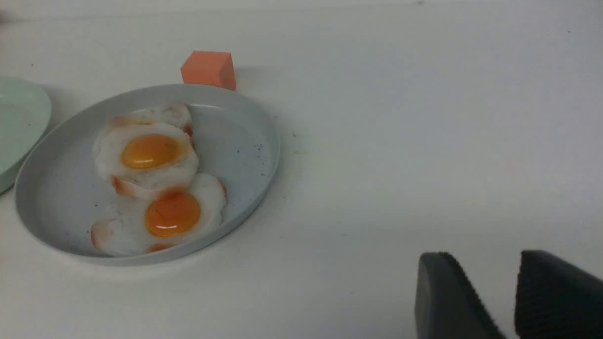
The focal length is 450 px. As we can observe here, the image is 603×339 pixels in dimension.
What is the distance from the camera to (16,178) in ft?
1.047

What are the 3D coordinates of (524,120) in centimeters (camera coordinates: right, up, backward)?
(18.3, 4.0, -37.0)

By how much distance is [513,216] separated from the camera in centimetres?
29.6

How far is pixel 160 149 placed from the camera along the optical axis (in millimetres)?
331

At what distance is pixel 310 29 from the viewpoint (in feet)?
1.681

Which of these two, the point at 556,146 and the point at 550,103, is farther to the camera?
the point at 550,103

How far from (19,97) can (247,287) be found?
0.310 m

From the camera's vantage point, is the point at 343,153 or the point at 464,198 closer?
the point at 464,198

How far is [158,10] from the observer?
0.558m

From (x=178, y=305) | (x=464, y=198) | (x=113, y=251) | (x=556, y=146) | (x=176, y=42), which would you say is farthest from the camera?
(x=176, y=42)

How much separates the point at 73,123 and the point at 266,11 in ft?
0.915

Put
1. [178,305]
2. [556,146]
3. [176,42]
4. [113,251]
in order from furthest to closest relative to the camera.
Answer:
[176,42]
[556,146]
[113,251]
[178,305]

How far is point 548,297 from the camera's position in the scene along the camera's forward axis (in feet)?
0.341

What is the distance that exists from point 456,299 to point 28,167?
1.104 feet

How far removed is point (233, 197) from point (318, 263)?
8.1 centimetres

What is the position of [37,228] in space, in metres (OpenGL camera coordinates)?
(-0.172, -0.039, -0.296)

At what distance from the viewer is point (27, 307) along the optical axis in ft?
0.877

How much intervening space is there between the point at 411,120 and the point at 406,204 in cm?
9.8

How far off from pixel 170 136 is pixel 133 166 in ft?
0.127

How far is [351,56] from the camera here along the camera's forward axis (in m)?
0.463

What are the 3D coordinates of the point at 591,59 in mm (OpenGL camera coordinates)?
(278, 105, -432)

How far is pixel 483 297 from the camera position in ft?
0.833
